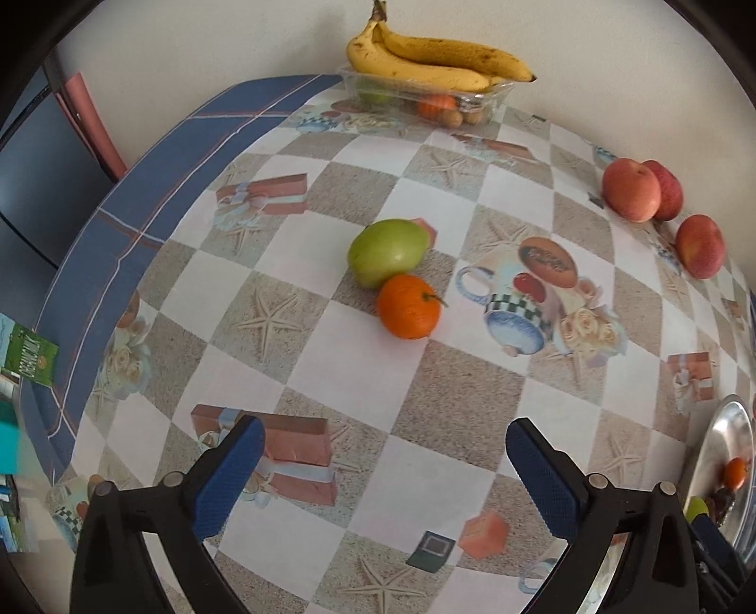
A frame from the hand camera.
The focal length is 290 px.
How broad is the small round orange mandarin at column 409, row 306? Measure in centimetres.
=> 3.6 centimetres
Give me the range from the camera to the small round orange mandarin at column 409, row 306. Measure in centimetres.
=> 14.5 centimetres
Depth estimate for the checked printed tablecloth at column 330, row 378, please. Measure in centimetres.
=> 16.1 centimetres
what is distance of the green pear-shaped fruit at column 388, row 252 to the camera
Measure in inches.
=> 6.0 inches
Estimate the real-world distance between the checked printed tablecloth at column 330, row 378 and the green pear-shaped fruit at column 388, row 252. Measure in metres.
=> 0.077 metres
